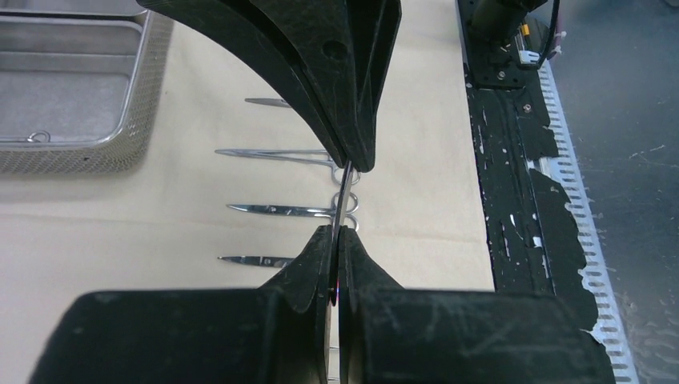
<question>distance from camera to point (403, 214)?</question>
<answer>37.1 cm</answer>
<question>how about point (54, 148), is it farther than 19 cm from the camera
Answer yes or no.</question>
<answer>yes</answer>
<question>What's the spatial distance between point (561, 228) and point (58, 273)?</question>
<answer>51.3 cm</answer>
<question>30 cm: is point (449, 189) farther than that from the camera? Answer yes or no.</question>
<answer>yes</answer>
